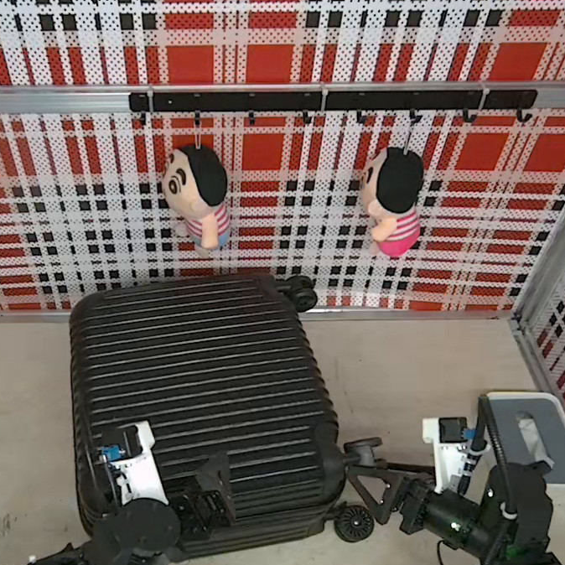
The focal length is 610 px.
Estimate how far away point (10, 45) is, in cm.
87.1
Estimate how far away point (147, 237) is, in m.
1.159
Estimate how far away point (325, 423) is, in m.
0.817
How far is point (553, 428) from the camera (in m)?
1.011
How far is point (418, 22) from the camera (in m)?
0.857
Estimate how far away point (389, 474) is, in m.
0.734
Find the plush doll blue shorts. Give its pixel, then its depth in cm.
(197, 179), 93.0 cm
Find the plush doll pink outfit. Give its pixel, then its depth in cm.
(393, 181), 95.7 cm
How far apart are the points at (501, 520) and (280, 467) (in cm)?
25.3
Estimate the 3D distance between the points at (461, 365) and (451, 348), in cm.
4.6
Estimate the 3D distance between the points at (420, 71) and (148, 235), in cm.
52.9
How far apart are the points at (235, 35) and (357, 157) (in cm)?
28.7
